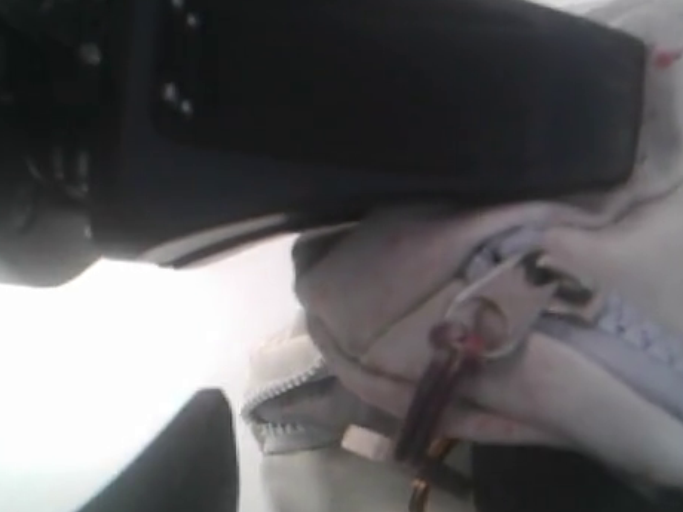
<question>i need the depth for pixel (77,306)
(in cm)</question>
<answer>About 36.1 cm</answer>
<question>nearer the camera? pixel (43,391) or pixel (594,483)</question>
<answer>Pixel (594,483)</answer>
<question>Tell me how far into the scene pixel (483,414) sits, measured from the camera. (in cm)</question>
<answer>About 10.1 cm</answer>
